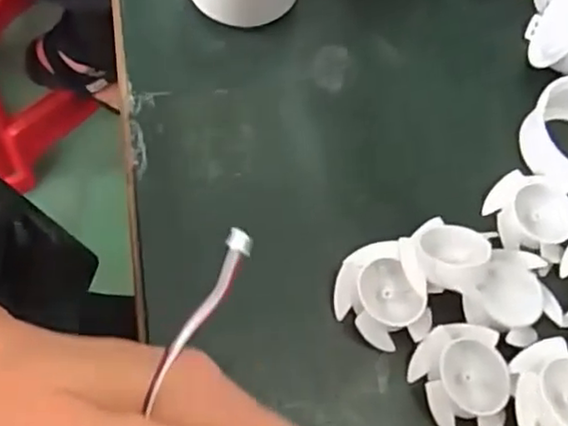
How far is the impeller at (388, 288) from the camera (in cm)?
26.0
